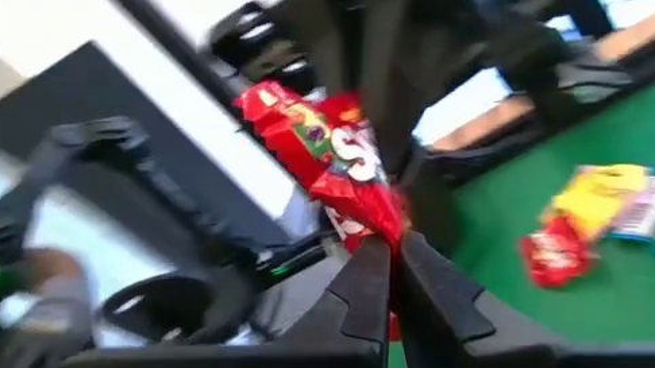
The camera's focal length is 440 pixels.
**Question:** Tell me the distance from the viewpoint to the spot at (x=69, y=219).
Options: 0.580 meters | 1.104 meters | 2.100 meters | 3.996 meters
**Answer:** 2.100 meters

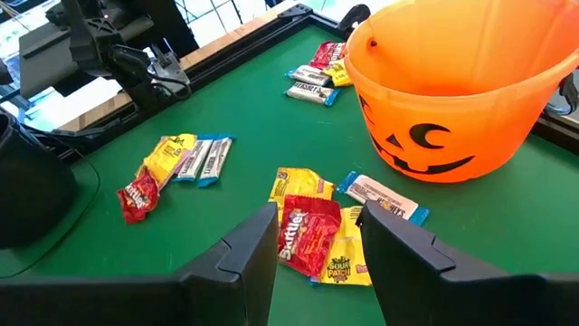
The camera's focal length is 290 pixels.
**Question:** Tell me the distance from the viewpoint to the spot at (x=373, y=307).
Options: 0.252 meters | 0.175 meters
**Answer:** 0.252 meters

